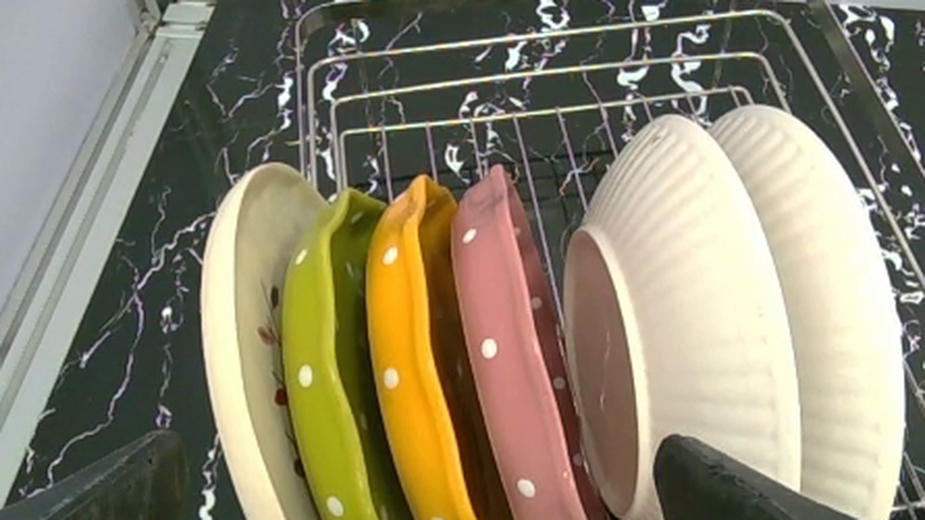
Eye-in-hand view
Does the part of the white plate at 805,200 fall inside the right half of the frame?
yes
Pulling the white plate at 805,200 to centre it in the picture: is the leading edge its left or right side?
left
